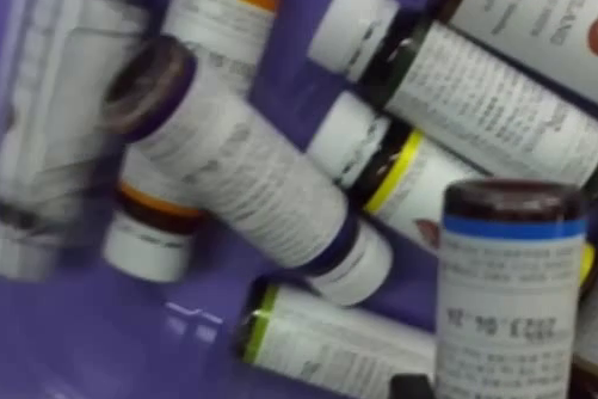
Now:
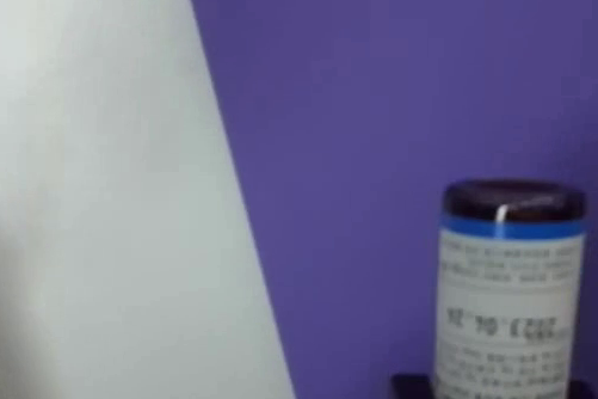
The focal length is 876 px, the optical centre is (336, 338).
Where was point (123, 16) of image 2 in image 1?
out of view
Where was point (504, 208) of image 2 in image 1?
moved
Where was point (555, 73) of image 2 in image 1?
out of view
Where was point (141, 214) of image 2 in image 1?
out of view
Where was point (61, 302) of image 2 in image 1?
out of view
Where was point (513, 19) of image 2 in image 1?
out of view
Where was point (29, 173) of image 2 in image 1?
out of view
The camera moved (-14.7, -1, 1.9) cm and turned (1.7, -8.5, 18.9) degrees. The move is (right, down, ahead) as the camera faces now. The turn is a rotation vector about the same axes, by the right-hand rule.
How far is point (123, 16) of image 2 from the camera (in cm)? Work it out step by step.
In image 1: out of view, so can't triangulate
Depth ≈ 21.1 cm
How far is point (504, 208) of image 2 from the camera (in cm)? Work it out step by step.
In image 1: it moved, so can't triangulate
Depth ≈ 14.0 cm
